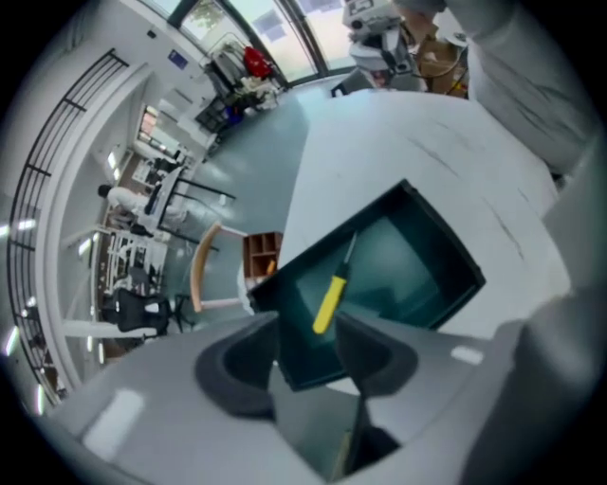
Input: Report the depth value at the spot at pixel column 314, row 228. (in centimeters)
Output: 24.3 cm
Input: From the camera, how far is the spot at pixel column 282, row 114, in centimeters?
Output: 170.2 cm
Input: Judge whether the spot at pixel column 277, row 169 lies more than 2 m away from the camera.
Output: no
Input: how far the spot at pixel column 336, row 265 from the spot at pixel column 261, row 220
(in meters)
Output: 1.229 m
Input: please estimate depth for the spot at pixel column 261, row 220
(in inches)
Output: 51.6 in
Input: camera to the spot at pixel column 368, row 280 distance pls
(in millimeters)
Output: 174 mm
